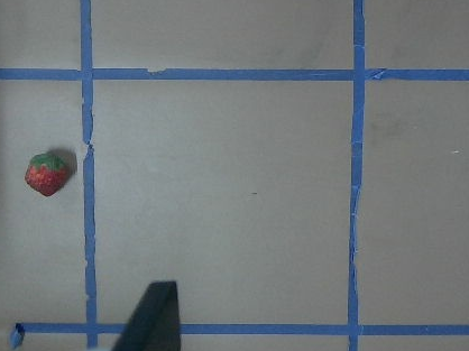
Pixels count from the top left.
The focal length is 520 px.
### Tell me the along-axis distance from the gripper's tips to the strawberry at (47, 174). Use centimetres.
Estimated 27.9 centimetres.

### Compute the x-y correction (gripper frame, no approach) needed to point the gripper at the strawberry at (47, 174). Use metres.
Move the gripper 0.225 metres left and 0.032 metres down.

